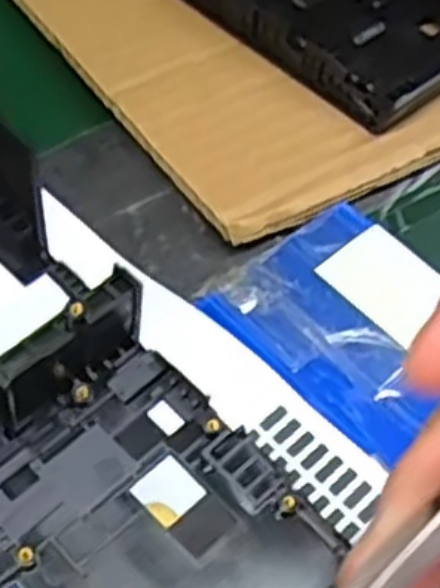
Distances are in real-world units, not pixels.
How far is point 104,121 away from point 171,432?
19.0 cm

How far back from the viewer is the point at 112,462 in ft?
0.563

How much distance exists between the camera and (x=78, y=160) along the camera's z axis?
13.00 inches

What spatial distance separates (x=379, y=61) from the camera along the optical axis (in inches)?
13.70

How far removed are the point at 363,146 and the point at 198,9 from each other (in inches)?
3.55

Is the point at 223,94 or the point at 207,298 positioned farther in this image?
the point at 223,94

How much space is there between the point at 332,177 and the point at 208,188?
4.2cm

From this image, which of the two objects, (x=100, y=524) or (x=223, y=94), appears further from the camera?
(x=223, y=94)

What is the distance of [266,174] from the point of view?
12.55 inches

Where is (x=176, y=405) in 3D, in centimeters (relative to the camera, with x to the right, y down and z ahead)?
(-0.8, 2.1, 18.1)

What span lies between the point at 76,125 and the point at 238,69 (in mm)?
62

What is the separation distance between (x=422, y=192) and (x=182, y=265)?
0.090 m

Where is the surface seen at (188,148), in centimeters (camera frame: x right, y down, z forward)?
(-1.1, -4.8, 32.3)

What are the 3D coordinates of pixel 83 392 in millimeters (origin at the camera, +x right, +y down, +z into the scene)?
(-25, 18, 176)

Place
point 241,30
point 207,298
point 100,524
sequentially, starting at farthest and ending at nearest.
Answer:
point 241,30 → point 207,298 → point 100,524

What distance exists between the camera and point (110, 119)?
34.3cm

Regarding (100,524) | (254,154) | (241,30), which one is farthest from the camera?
(241,30)

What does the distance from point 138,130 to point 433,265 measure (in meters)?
0.108

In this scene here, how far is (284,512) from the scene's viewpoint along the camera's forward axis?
0.564 feet

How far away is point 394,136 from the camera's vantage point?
1.093 ft

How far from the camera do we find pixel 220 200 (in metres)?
0.308

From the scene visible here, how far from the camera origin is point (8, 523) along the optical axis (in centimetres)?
16.4

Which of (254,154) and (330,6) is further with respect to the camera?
(330,6)
